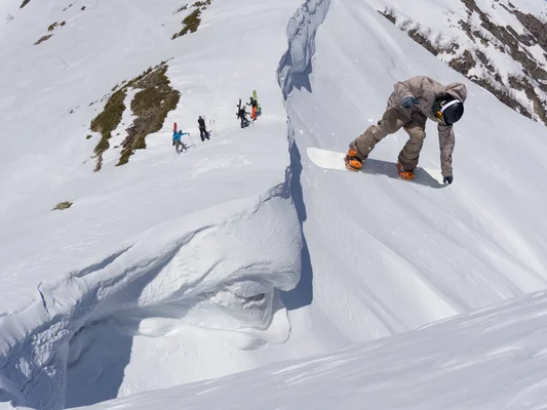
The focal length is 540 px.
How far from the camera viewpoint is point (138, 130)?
1245cm

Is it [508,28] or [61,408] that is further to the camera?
[508,28]

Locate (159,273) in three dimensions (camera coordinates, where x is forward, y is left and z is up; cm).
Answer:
(736, 155, -93)

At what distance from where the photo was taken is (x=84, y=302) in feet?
21.0

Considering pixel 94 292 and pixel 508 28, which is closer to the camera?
pixel 94 292

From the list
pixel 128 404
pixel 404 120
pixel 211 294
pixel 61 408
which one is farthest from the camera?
pixel 404 120

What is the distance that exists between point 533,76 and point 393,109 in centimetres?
5382

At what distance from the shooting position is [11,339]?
17.9 ft

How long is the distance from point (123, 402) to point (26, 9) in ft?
131

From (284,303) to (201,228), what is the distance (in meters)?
2.31

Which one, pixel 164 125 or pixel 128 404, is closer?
pixel 128 404

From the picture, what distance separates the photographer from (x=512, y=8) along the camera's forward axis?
6482cm

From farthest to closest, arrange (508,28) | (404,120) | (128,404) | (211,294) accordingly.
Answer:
(508,28) → (404,120) → (211,294) → (128,404)

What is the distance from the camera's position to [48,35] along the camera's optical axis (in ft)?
91.8

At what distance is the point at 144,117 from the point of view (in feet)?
42.5

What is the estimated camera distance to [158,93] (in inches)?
532

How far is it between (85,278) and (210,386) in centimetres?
234

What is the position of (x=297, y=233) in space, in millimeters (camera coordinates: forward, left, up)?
(8611, -378, -451)

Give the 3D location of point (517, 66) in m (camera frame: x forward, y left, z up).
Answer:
(54.42, -24.93, 14.20)

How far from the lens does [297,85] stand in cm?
1539

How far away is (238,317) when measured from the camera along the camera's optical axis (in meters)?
8.04

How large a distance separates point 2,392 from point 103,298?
6.84ft

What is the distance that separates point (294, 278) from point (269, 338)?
1.01 metres
